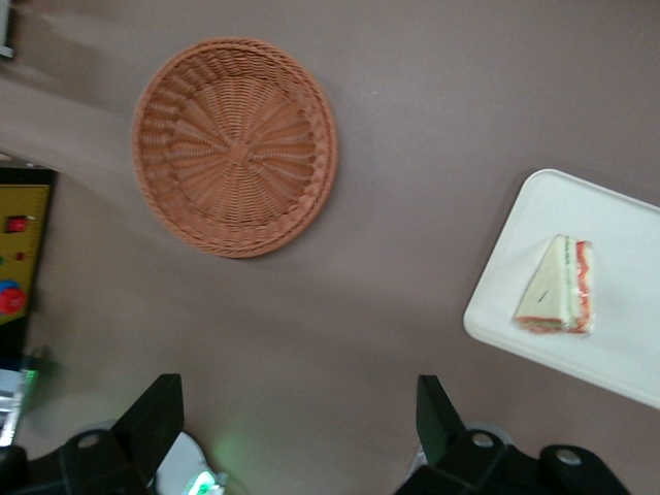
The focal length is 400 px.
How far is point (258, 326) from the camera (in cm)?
64.3
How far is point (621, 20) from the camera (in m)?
0.517
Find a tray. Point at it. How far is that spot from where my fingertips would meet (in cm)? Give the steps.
Where the fingertips would meet: at (303, 381), depth: about 16.3 cm
Tray: at (629, 299), depth: about 57.4 cm
Ahead = object depth - fingertip depth = 57.4 - 16.3 = 41.1 cm
Right of the fingertips: about 44.1 cm
Down from the fingertips: about 1.5 cm
Distance = sqrt(ahead^2 + right^2 + down^2) = sqrt(41.1^2 + 44.1^2 + 1.5^2) = 60.3 cm
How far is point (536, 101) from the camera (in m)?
0.544
